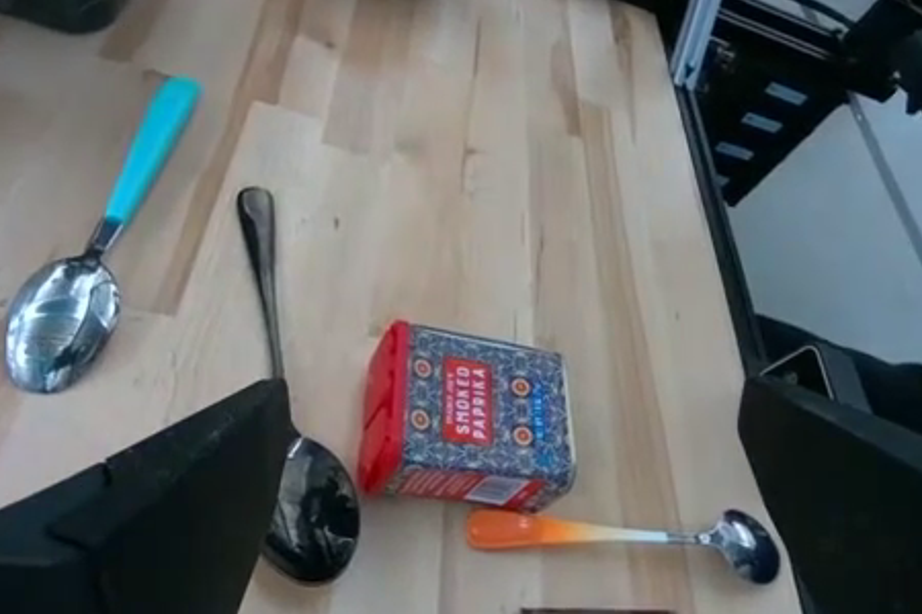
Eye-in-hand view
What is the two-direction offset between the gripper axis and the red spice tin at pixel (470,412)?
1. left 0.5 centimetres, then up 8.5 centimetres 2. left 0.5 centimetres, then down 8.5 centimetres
2
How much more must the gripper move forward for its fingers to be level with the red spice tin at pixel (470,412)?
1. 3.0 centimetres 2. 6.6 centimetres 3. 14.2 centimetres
3
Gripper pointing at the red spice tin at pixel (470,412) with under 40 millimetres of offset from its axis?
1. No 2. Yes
1
